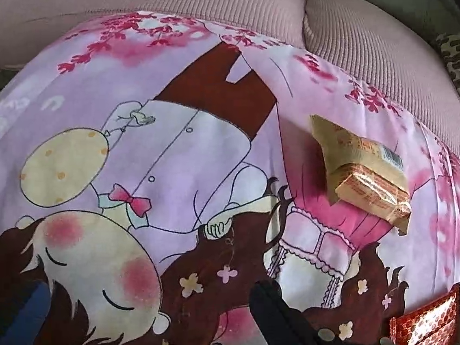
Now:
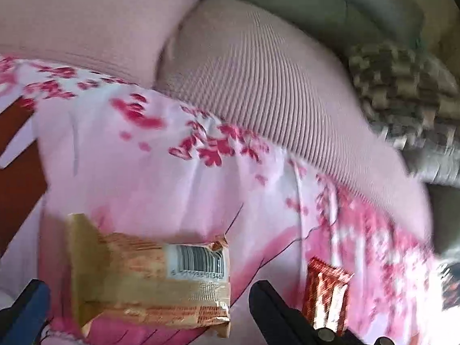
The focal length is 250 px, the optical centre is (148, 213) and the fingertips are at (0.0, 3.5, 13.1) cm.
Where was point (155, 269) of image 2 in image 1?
[375, 150]
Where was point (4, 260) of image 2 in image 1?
[254, 144]
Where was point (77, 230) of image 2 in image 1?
[317, 125]
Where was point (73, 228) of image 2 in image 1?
[313, 125]
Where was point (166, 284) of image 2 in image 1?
[382, 162]
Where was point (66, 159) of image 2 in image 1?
[282, 86]
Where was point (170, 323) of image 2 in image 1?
[384, 198]
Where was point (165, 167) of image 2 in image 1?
[347, 106]
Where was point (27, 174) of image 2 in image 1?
[256, 89]
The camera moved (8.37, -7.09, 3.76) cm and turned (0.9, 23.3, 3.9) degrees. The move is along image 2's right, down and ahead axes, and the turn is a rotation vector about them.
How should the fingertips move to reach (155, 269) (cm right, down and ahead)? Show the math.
In image 1: (375, 150)
Lens distortion: too large to triangulate
Estimated depth ≈ 11.3 cm
Right of the camera = (x - centre x) × depth / focal length = (155 - 148) × 11.3 / 250 = 0.3 cm
Down from the camera = (y - centre y) × depth / focal length = (269 - 213) × 11.3 / 250 = 2.5 cm
Offset = (right, down, depth) - fingertips = (0.3, 2.5, 11.3) - (0.0, 3.5, 13.1) = (0.3, -1.0, -1.8) cm
Between the fingers? maybe
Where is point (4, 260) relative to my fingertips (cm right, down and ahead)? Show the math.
In image 1: (254, 144)
Lens distortion: too large to triangulate
Estimated depth ≈ 12.4 cm
Right of the camera ≈ -8.2 cm
Down from the camera ≈ 2.7 cm
Offset = (right, down, depth) - fingertips = (-8.2, 2.7, 12.4) - (0.0, 3.5, 13.1) = (-8.2, -0.8, -0.7) cm
Between the fingers? no
